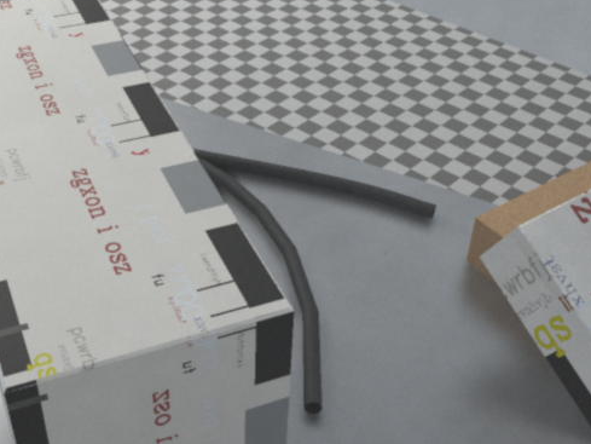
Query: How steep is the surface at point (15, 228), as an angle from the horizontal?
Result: About 0°
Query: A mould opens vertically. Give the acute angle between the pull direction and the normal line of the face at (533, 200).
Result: About 0°
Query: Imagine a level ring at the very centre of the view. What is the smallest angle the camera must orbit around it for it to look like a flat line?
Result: About 39°
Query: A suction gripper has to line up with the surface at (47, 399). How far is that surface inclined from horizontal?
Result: About 90°
